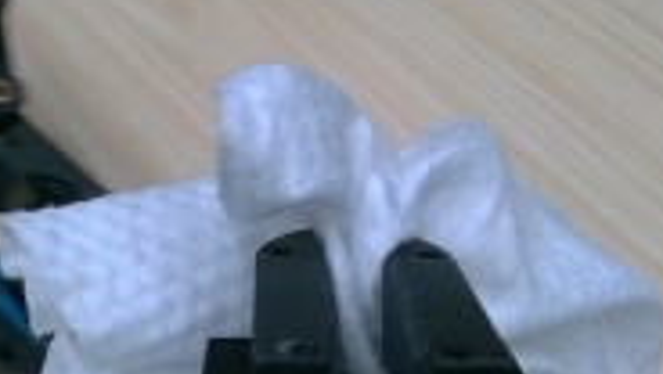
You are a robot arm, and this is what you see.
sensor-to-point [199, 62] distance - 10 inches.
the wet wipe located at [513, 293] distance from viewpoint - 5 inches.
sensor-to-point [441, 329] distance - 3 inches.
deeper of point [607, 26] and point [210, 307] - Point [607, 26].
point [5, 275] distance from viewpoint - 5 inches.
